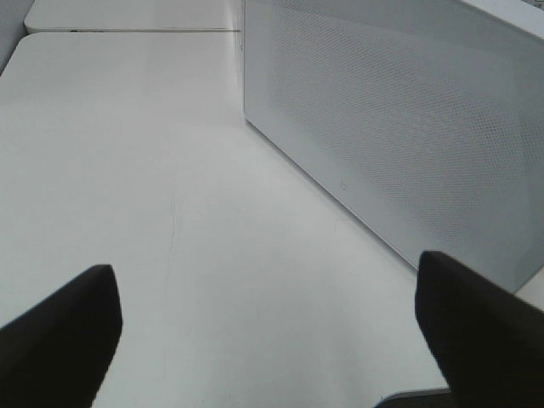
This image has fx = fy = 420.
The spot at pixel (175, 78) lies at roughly 607 mm from the camera.
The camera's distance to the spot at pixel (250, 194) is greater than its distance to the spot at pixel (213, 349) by 114 mm.
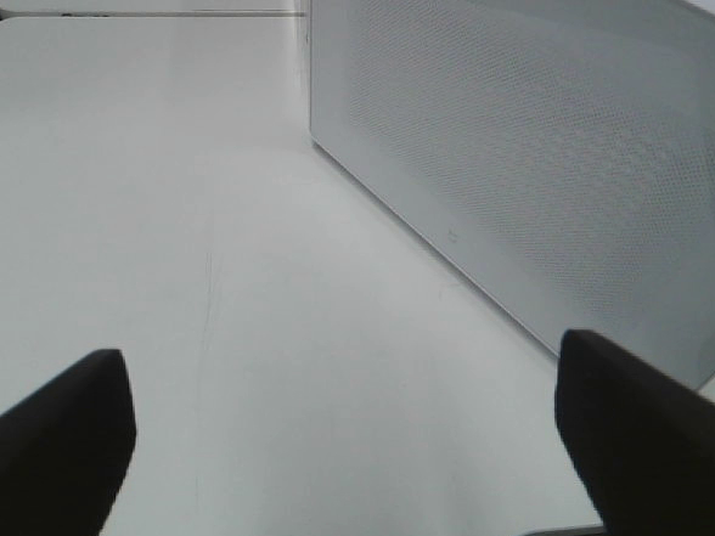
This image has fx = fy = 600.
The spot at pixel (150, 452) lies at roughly 364 mm from the camera.
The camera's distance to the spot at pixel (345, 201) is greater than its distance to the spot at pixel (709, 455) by 422 mm.
